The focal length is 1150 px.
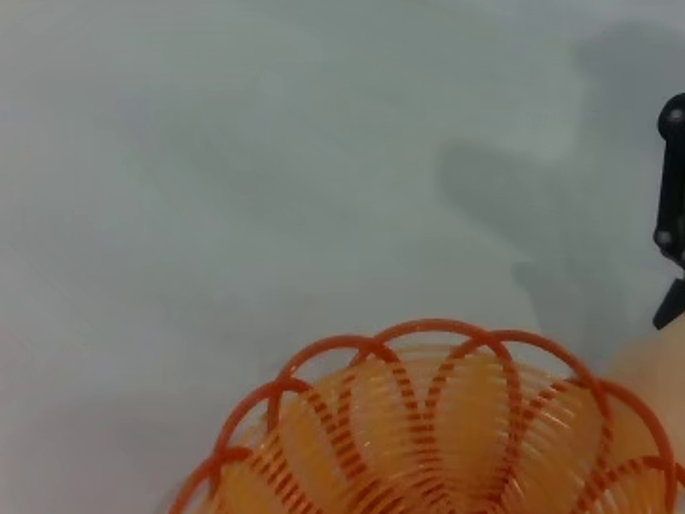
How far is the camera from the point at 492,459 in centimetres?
39.9

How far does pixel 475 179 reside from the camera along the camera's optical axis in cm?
54.8

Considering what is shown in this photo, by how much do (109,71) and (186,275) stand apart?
140 mm

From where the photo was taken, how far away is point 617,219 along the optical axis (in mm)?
548

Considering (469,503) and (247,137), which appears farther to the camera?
(247,137)

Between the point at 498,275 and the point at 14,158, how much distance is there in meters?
0.213

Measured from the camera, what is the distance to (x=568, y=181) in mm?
562

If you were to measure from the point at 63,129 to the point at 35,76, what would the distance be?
42mm

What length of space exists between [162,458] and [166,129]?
0.181 metres

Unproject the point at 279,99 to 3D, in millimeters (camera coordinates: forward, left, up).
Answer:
(562, 31, 77)

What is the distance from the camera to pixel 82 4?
586 millimetres

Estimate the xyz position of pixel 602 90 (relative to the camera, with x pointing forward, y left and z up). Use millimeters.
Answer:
(631, -143, 92)

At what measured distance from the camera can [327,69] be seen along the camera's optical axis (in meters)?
0.590

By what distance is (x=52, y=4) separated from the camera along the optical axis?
0.581 meters

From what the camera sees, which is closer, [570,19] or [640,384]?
[640,384]

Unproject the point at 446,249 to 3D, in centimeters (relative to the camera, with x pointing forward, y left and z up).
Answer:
(50.7, -4.6, 0.3)

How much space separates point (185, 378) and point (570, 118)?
277 millimetres

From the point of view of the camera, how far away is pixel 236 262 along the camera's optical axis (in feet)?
1.549

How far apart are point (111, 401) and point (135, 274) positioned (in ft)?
0.211

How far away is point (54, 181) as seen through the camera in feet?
1.595
